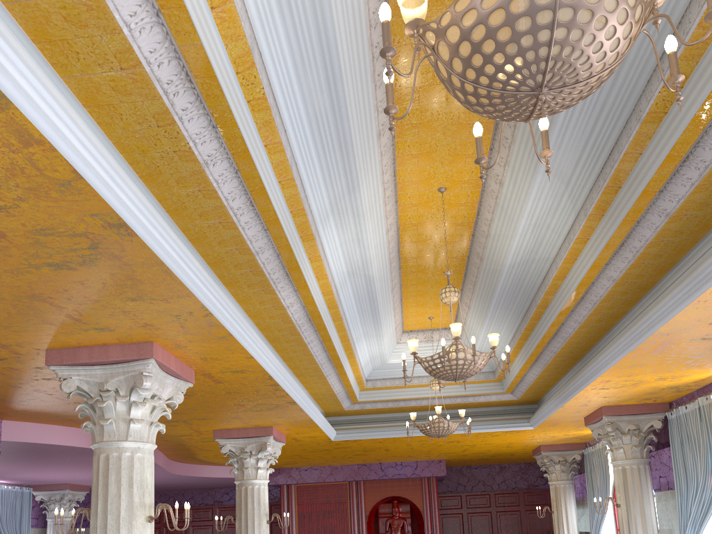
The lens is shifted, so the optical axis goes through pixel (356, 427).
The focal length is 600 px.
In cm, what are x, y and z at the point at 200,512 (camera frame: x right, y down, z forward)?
(-502, 275, 1924)

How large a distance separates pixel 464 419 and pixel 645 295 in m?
5.77

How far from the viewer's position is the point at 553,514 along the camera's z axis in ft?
47.7

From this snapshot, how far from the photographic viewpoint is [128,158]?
3.71 meters

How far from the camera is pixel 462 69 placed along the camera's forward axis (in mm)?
2000

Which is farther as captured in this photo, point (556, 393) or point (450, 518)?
point (450, 518)

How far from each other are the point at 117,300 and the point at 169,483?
510 inches

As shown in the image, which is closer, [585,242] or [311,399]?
[585,242]

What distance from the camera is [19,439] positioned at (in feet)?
28.7

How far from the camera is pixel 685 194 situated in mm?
4430

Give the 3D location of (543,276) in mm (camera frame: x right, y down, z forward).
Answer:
(2201, -1770, 6994)

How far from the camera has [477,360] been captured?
5703mm

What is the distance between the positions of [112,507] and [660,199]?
5.34 meters

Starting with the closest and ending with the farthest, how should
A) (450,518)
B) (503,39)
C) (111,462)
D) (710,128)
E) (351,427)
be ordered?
(503,39), (710,128), (111,462), (351,427), (450,518)

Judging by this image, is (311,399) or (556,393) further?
(311,399)

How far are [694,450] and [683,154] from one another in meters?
5.74

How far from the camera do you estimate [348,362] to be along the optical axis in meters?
9.51

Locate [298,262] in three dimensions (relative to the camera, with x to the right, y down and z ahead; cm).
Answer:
(-53, -152, 549)

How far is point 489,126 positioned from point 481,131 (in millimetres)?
3199

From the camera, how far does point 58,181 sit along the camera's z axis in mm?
2979

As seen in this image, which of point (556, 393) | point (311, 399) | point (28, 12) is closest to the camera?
point (28, 12)

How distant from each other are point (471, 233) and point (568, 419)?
16.1 feet

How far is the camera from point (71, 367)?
558cm
